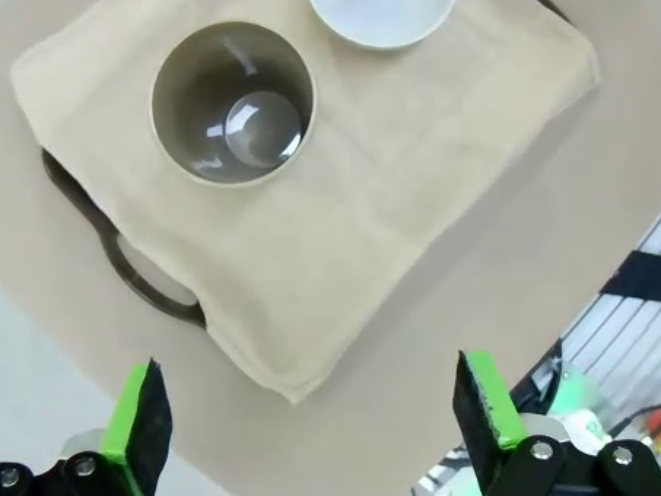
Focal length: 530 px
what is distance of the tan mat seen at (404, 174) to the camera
Around 419mm
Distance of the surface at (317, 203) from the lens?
Around 423mm
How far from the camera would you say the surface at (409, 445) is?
Around 459mm
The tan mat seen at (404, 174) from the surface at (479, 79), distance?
Around 101mm
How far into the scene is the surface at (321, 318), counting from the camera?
Around 423mm
